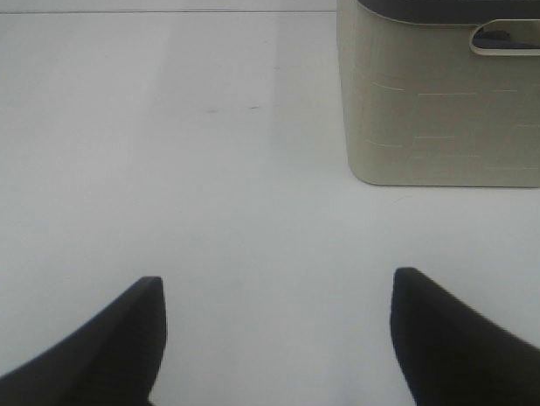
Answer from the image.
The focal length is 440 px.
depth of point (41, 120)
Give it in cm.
53.0 cm.
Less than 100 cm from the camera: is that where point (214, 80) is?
yep
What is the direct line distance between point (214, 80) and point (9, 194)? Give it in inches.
My estimate is 10.6 in.
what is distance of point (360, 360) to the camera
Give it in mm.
Around 336 mm.
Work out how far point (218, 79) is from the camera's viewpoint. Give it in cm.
It's roughly 56.4 cm from the lens.
